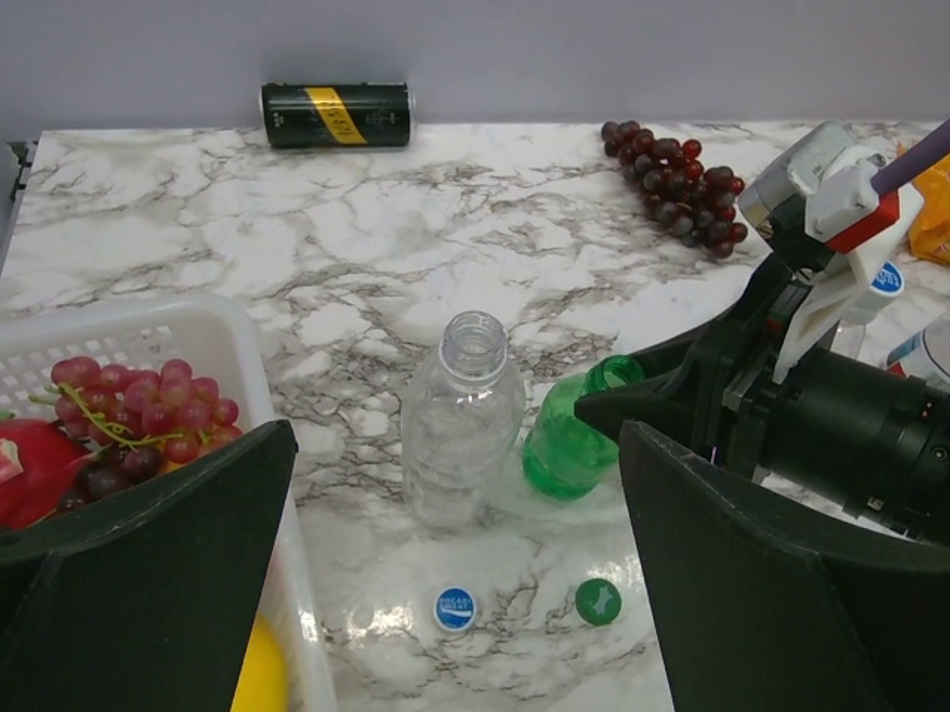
Q1. narrower than 1.8 cm, the green cap? (yes/no)
A1. No

